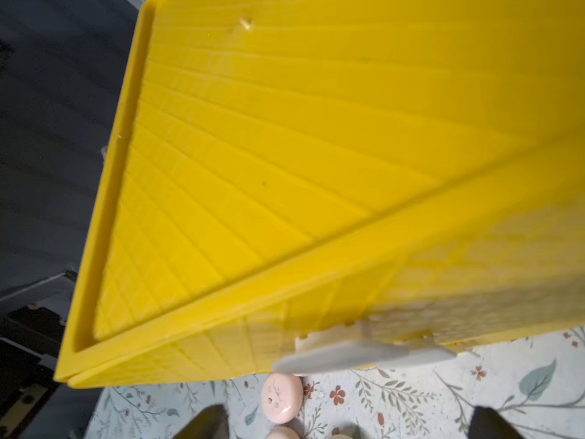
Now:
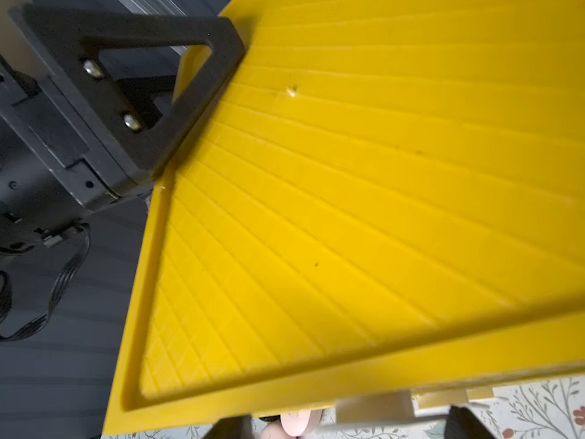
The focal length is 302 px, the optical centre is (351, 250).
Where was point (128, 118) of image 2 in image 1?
moved
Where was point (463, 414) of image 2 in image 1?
on the gripper
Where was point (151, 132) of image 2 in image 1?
moved
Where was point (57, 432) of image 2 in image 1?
[41, 422]
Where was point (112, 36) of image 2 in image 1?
moved
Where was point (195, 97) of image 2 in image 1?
moved
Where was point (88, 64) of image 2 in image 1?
moved
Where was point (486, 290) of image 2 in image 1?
moved
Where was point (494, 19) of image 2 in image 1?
out of view
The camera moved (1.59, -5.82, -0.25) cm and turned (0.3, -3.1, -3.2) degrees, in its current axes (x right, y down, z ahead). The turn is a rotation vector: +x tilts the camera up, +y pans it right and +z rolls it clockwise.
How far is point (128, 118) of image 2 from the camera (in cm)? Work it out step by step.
In image 1: it moved, so can't triangulate
Depth ≈ 12.8 cm
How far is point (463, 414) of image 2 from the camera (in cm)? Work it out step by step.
In image 1: it moves with the camera, so can't triangulate
Depth ≈ 8.7 cm
